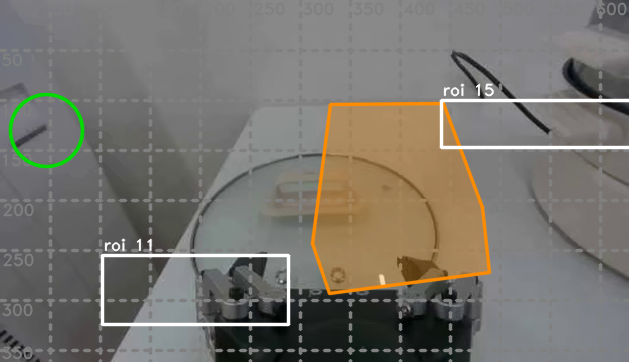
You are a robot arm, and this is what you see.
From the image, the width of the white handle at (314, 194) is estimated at 5 centimetres.
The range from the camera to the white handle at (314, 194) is 36 centimetres.
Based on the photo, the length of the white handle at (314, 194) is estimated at 9 centimetres.
